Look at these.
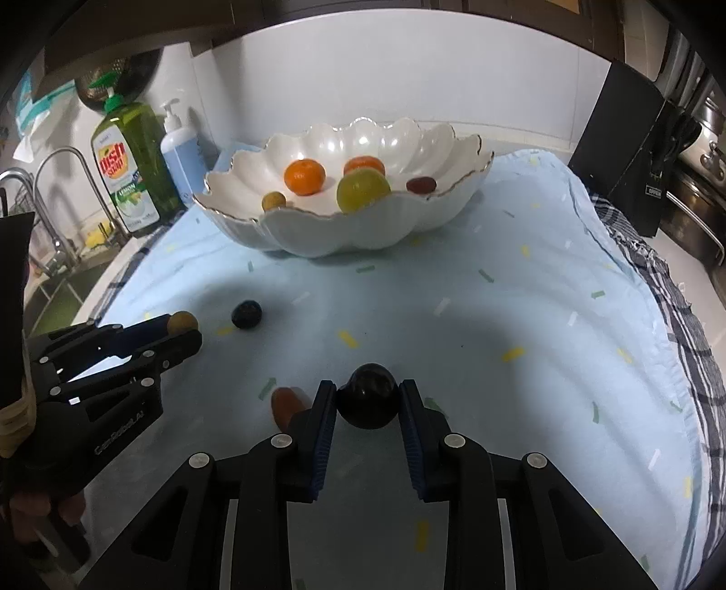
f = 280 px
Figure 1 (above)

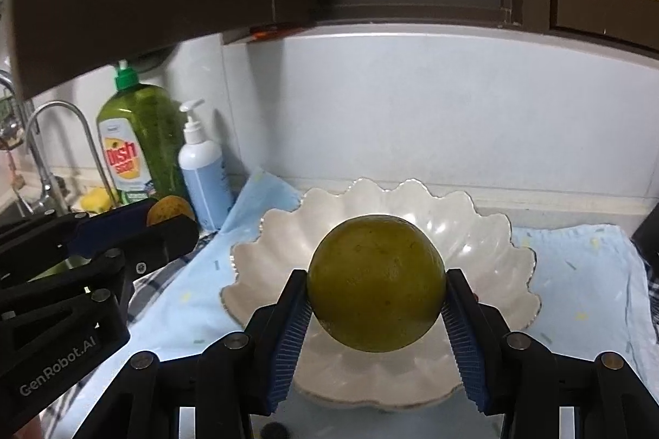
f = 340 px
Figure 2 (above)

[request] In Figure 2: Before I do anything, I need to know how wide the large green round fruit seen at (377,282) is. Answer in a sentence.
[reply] The real-world width of the large green round fruit seen at (377,282) is close to 4.5 centimetres.
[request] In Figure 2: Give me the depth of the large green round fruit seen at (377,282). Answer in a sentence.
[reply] The z-distance from the camera to the large green round fruit seen at (377,282) is 9.3 centimetres.
